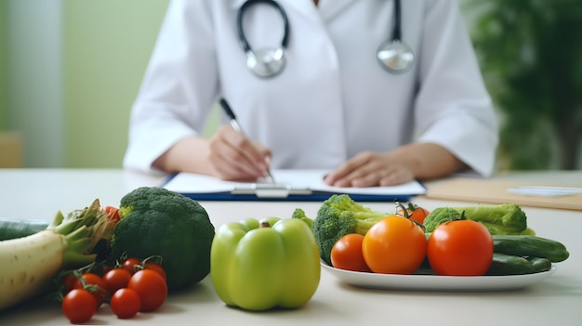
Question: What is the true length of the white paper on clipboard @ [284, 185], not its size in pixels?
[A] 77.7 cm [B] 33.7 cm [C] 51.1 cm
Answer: [B] 33.7 cm

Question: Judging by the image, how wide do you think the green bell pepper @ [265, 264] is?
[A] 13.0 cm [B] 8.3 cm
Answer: [B] 8.3 cm

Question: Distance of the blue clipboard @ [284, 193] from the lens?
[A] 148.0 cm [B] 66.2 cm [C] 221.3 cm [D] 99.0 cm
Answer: [A] 148.0 cm

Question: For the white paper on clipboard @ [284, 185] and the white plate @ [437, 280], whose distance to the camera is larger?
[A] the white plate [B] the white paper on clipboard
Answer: [B] the white paper on clipboard

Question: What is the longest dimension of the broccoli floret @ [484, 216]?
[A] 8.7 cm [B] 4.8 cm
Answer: [A] 8.7 cm

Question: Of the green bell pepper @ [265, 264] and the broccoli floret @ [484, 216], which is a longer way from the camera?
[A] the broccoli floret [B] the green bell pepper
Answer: [A] the broccoli floret

